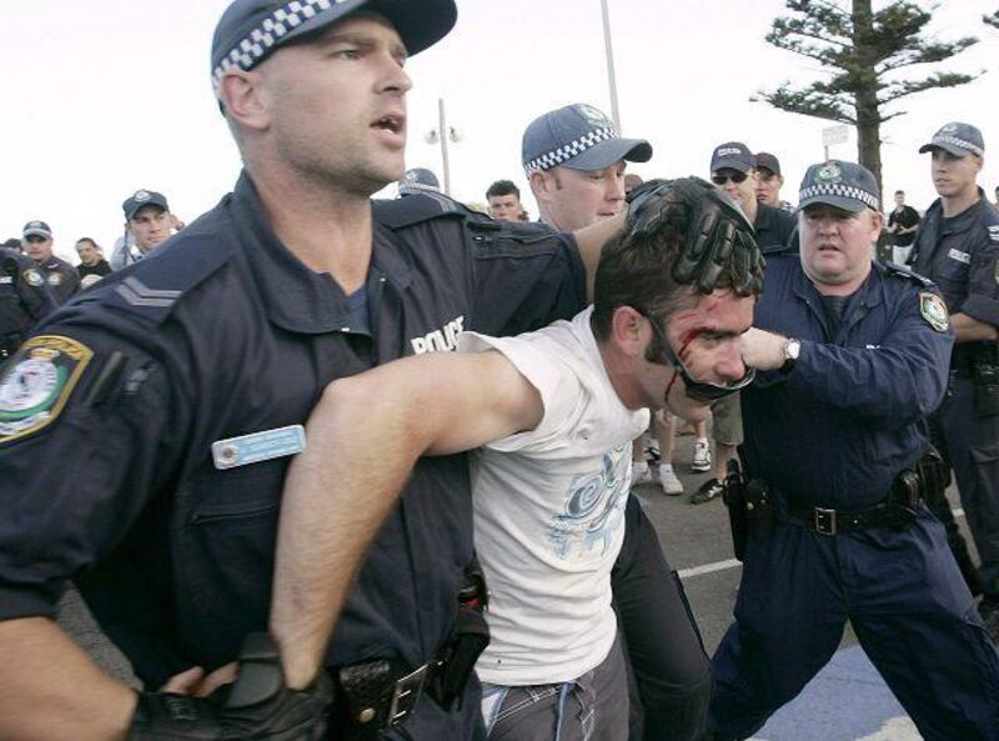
Question: How long is the black cap @ (x=577, y=141), as best you can tell?
A: 52 centimeters
B: 24 centimeters
C: 110 centimeters
D: 235 centimeters
Answer: B

Question: How far does the sunglasses on head @ (x=692, y=382) lie from the point of view of this shot?
A: 349 centimeters
B: 173 centimeters
Answer: B

